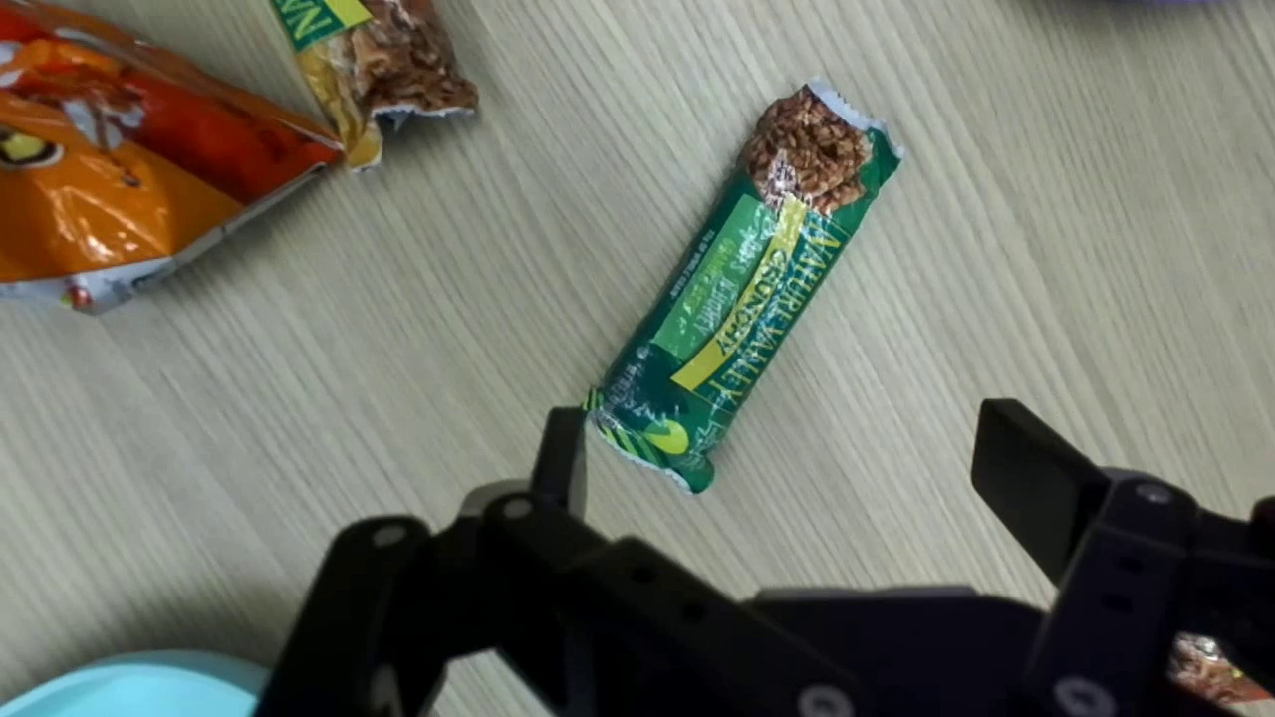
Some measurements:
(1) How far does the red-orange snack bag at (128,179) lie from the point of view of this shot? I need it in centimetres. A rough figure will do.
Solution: 19 centimetres
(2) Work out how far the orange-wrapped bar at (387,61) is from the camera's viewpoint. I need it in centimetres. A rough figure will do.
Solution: 21 centimetres
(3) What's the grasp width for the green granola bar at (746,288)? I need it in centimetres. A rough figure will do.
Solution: 4 centimetres
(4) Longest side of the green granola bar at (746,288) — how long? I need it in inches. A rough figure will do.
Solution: 5 inches
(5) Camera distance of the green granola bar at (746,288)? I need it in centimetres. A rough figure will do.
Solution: 22 centimetres
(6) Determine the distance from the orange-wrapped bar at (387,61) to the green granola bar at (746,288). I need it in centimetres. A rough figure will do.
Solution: 12 centimetres
